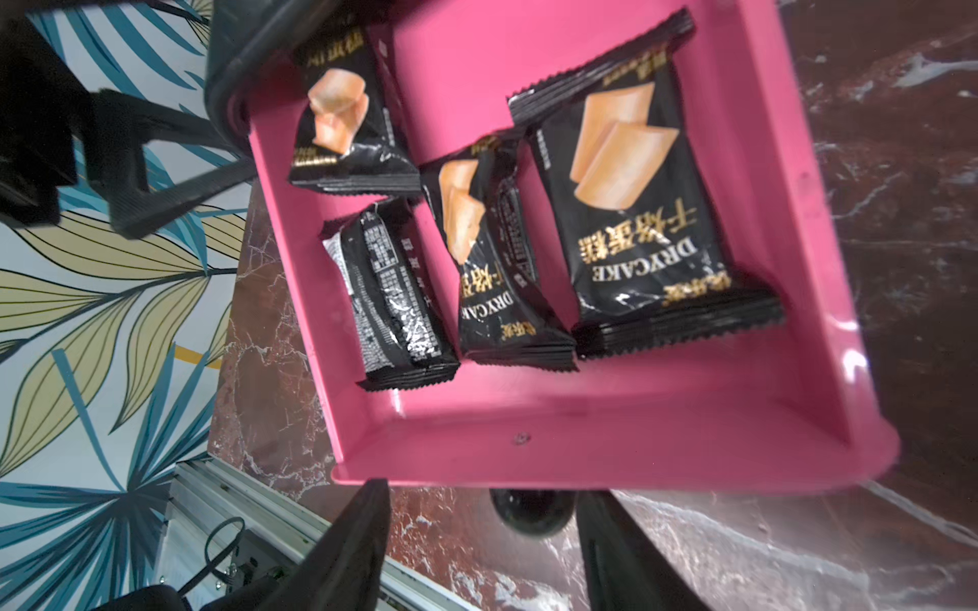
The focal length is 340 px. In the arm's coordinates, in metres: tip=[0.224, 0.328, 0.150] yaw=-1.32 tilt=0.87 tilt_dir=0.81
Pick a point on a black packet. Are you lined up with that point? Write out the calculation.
Black packet: at (372, 243)
Spot straight below the gripper: (513, 482)
Offset right in the image ≈ -0.061 m
Offset up in the image ≈ 0.085 m
Image right, in the arm's axes = (cos(yaw), sin(yaw)) = (cos(-1.32), sin(-1.32)) = (0.248, -0.969)
Image up, in the arm's axes = (-sin(yaw), cos(yaw)) = (0.969, 0.248)
Move = offset right * image right + offset up * image up = -0.061 * (0.248, -0.969) + 0.085 * (0.969, 0.248) = (0.067, 0.080) m
Target = tip + move = (0.224, 0.328) + (0.067, 0.080) = (0.291, 0.408) m
Length of the move = sqrt(0.067^2 + 0.080^2) = 0.104 m
Lined up (within 0.02 m)? 0.104 >= 0.02, so no
